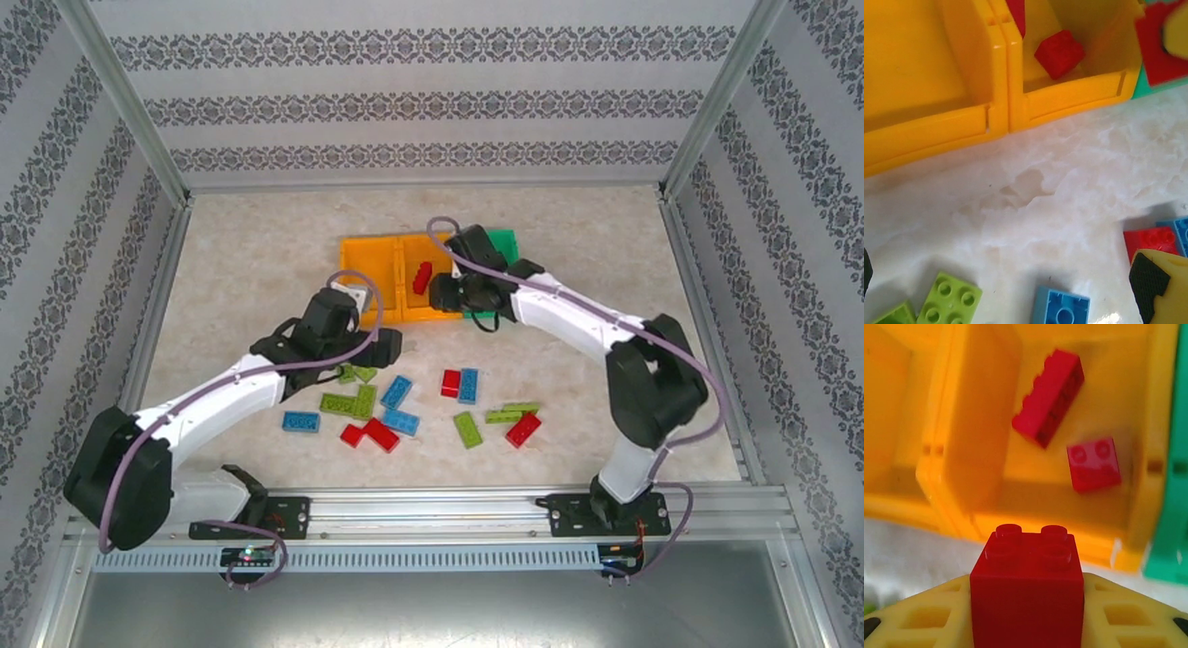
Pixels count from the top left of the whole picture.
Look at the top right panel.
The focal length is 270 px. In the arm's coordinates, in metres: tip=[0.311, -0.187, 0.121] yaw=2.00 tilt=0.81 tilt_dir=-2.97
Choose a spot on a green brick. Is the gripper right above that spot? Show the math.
Green brick: at (950, 297)
Going straight down, the gripper lands at: (961, 256)
Error right in the image ~ -0.009 m
Error up in the image ~ -0.024 m
Image right, in the arm's axes = (cos(yaw), sin(yaw)) = (cos(2.00), sin(2.00)) = (-0.416, 0.909)
Image up, in the arm's axes = (-sin(yaw), cos(yaw)) = (-0.909, -0.416)
Move = error right * image right + error up * image up = -0.009 * (-0.416, 0.909) + (-0.024) * (-0.909, -0.416) = (0.026, 0.002) m
Goal = tip + move = (0.311, -0.187) + (0.026, 0.002) = (0.337, -0.185) m
Distance to move = sqrt(0.026**2 + 0.002**2) = 0.026 m
Lined up (within 0.02 m)? 0.026 >= 0.02, so no
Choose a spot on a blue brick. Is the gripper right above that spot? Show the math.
Blue brick: at (1059, 307)
Going straight down, the gripper lands at: (961, 256)
Error right in the image ~ 0.065 m
Error up in the image ~ -0.032 m
Image right, in the arm's axes = (cos(yaw), sin(yaw)) = (cos(2.00), sin(2.00)) = (-0.416, 0.909)
Image up, in the arm's axes = (-sin(yaw), cos(yaw)) = (-0.909, -0.416)
Move = error right * image right + error up * image up = 0.065 * (-0.416, 0.909) + (-0.032) * (-0.909, -0.416) = (0.002, 0.072) m
Goal = tip + move = (0.311, -0.187) + (0.002, 0.072) = (0.313, -0.115) m
Distance to move = sqrt(0.002**2 + 0.072**2) = 0.072 m
Lined up (within 0.02 m)? 0.072 >= 0.02, so no
